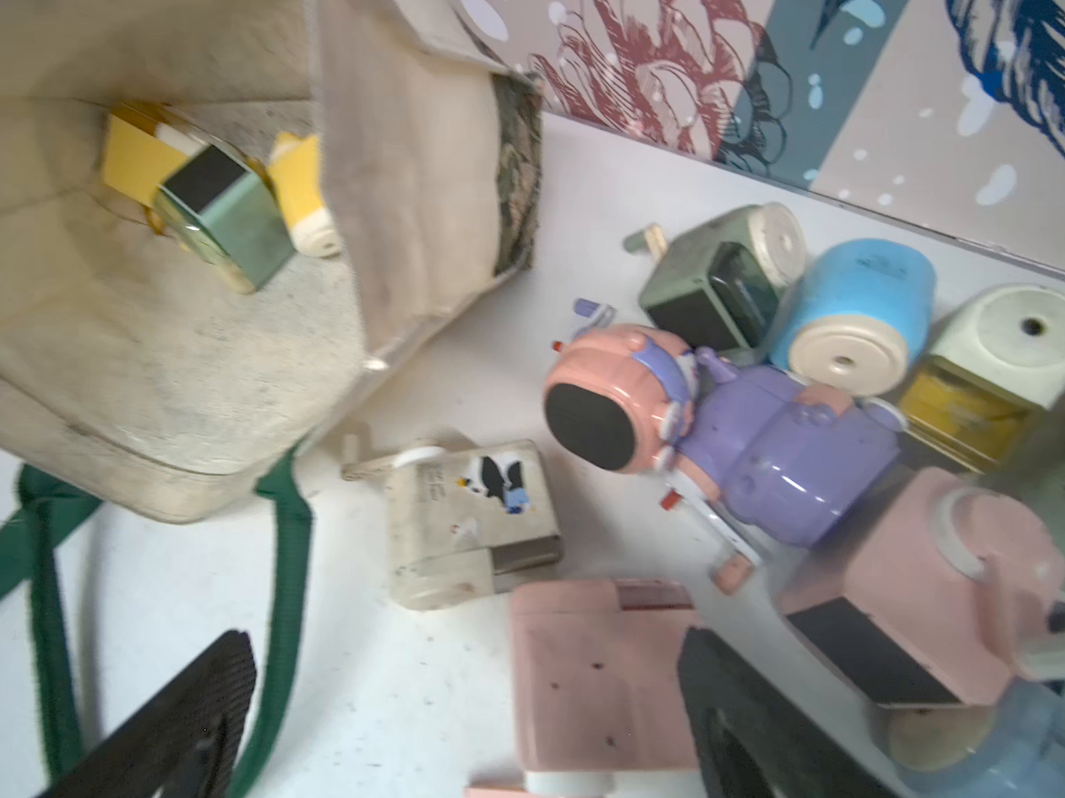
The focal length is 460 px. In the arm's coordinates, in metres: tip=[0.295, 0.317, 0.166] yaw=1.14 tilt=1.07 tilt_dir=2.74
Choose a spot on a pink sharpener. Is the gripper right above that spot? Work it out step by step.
Pink sharpener: at (595, 683)
Spot straight below the gripper: (485, 699)
Error right in the picture ≈ 0.043 m
Error up in the picture ≈ 0.002 m
Picture right, in the arm's axes = (cos(yaw), sin(yaw)) = (cos(1.14), sin(1.14)) = (0.418, 0.909)
Picture up, in the arm's axes = (-sin(yaw), cos(yaw)) = (-0.909, 0.418)
Move = error right × picture right + error up × picture up = 0.043 × (0.418, 0.909) + 0.002 × (-0.909, 0.418) = (0.016, 0.040) m
New position = tip + move = (0.295, 0.317) + (0.016, 0.040) = (0.311, 0.357) m
Distance to move = √(0.016² + 0.040²) = 0.043 m
Lined up (within 0.02 m)? 0.043 ≥ 0.02, so no
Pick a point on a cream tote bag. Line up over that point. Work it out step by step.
Cream tote bag: at (135, 355)
Spot straight below the gripper: (485, 699)
Error right in the picture ≈ -0.242 m
Error up in the picture ≈ 0.186 m
Picture right, in the arm's axes = (cos(yaw), sin(yaw)) = (cos(1.14), sin(1.14)) = (0.418, 0.909)
Picture up, in the arm's axes = (-sin(yaw), cos(yaw)) = (-0.909, 0.418)
Move = error right × picture right + error up × picture up = -0.242 × (0.418, 0.909) + 0.186 × (-0.909, 0.418) = (-0.270, -0.142) m
New position = tip + move = (0.295, 0.317) + (-0.270, -0.142) = (0.025, 0.175) m
Distance to move = √((-0.270)² + (-0.142)²) = 0.305 m
Lined up to begin with (within 0.02 m)? 0.305 ≥ 0.02, so no
